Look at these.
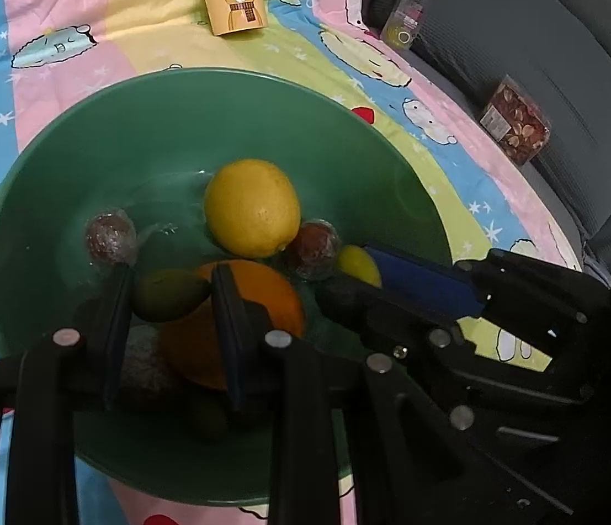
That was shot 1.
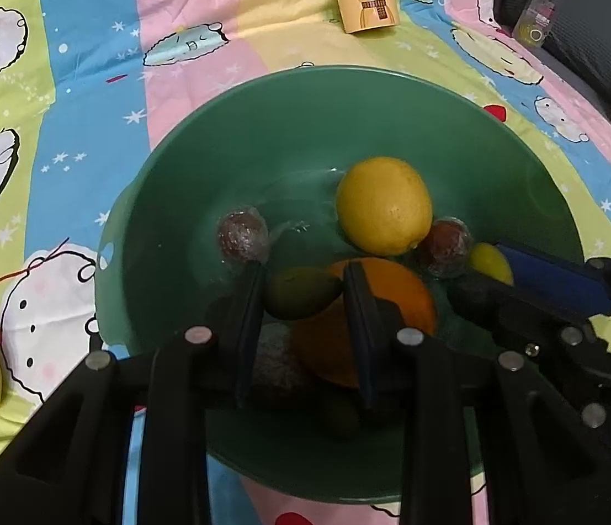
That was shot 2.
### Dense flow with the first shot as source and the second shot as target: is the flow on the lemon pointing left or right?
right

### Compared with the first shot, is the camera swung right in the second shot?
no

